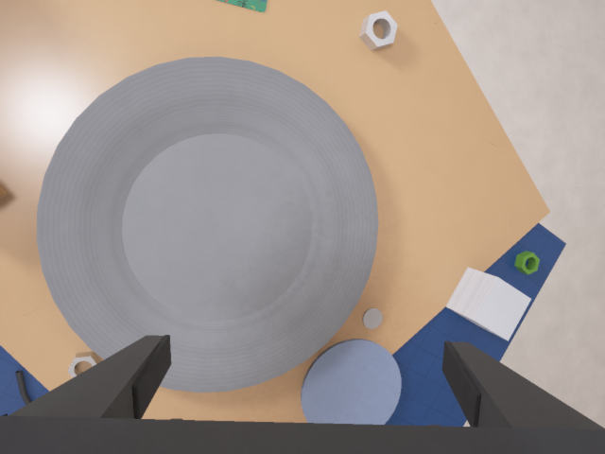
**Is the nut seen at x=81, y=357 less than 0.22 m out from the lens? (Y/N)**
N.

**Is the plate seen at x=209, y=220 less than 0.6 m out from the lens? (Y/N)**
Y.

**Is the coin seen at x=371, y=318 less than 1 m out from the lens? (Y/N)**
Y.

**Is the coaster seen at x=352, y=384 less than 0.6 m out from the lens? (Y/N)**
Y.

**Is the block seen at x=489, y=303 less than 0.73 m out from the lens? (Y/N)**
Y.

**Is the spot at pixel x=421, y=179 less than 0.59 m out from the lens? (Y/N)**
Y.

